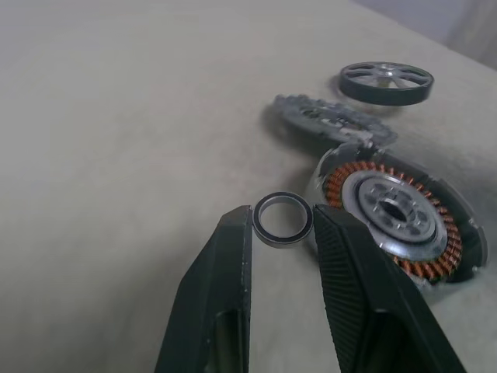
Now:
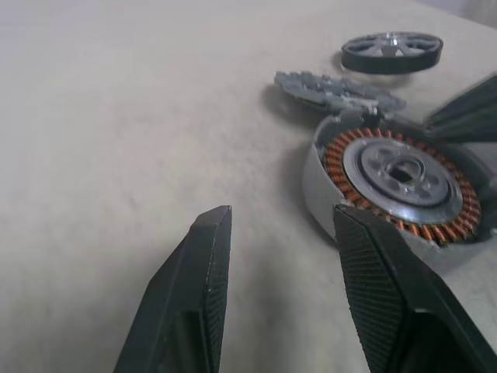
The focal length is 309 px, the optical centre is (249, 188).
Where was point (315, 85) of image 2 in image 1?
[312, 111]
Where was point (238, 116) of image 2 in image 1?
[239, 137]
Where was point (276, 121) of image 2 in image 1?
[275, 144]
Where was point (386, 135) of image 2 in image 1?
[380, 169]
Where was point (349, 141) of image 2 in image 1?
[348, 174]
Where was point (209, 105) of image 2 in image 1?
[211, 123]
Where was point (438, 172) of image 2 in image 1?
[426, 209]
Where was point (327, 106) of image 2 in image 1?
[324, 135]
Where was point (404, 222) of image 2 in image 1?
[398, 259]
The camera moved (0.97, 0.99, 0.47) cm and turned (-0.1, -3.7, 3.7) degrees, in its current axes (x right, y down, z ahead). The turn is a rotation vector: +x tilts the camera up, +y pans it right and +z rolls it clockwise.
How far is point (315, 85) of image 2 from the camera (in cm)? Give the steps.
Same point in image 1: (312, 111)
Lens distortion: small
Corrected for the turn = (312, 111) rotated by (0.1, 3.7, -3.7) degrees = (328, 105)
Disparity in y = 105 - 85 = 20 px
Pixels from centre = 105 - 188 = -83 px
Depth = (focal length * move down - pixels from centre * move ahead) / disparity = (309 * 0.99 - (-83) * 0.47) / 20 = (305.91 - (-39.01)) / 20 = 344.92 / 20 = 17.2 cm
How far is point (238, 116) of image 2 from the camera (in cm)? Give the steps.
Same point in image 1: (239, 137)
Lens distortion: small
Corrected for the turn = (239, 137) rotated by (0.1, 3.7, -3.7) degrees = (256, 137)
Disparity in y = 137 - 116 = 21 px
Pixels from centre = 137 - 188 = -51 px
Depth = (focal length * move down - pixels from centre * move ahead) / disparity = (309 * 0.99 - (-51) * 0.47) / 21 = (305.91 - (-23.97)) / 21 = 329.88 / 21 = 15.7 cm
